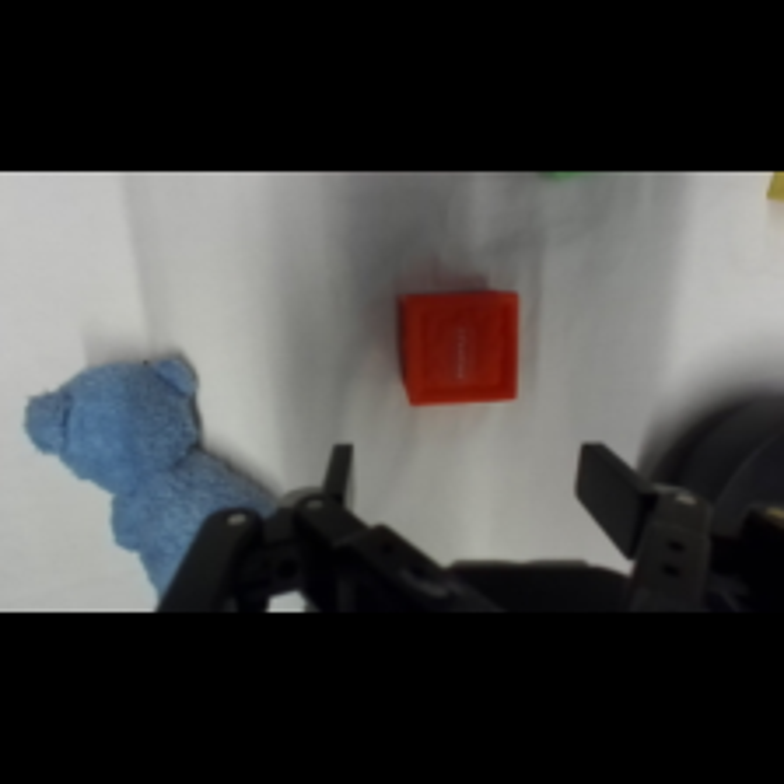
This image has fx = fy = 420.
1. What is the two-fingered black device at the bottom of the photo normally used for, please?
Grasping and holding objects
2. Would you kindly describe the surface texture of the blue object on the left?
It has a soft, fuzzy texture like plush fabric.
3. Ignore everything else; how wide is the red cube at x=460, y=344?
around 2.3 in
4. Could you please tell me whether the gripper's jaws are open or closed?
Open
